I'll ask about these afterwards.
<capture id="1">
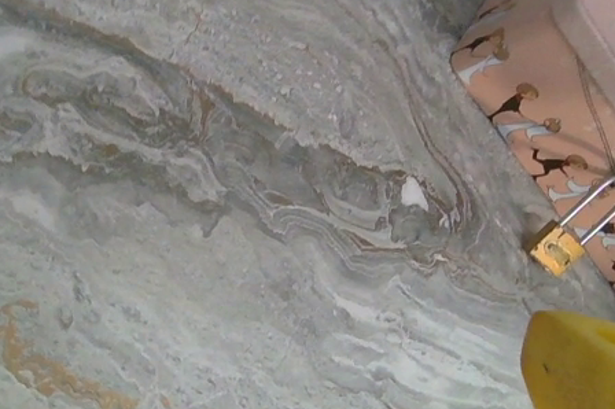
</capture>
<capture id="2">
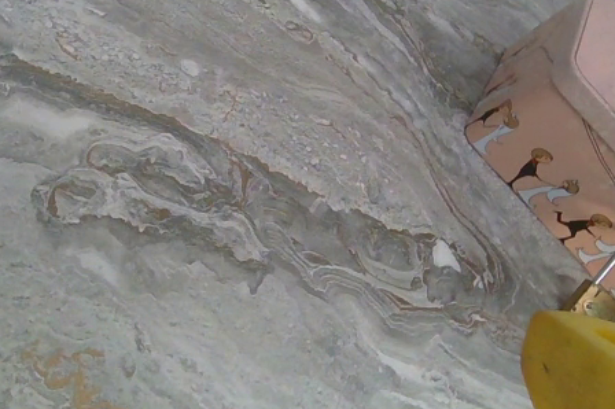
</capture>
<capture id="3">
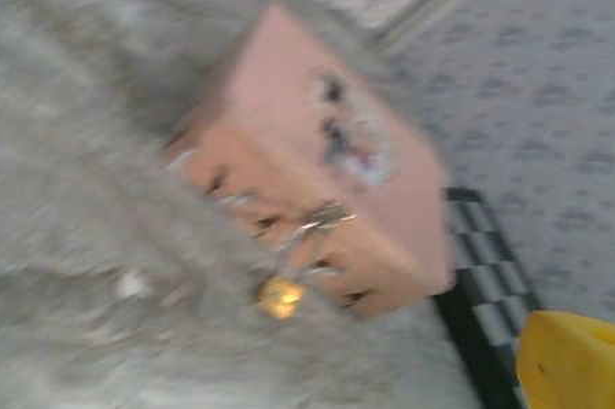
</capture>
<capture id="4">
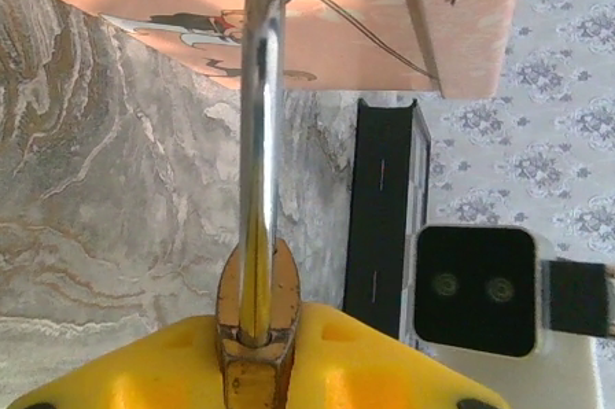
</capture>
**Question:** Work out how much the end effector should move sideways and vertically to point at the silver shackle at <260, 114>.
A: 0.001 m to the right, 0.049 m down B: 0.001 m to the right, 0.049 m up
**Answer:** B

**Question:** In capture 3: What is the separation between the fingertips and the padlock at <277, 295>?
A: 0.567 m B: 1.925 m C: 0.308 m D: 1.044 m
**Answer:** C

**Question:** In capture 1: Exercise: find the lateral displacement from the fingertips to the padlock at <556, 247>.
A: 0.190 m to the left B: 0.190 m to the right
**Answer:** B

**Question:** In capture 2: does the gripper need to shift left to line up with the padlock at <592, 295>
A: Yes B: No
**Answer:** B

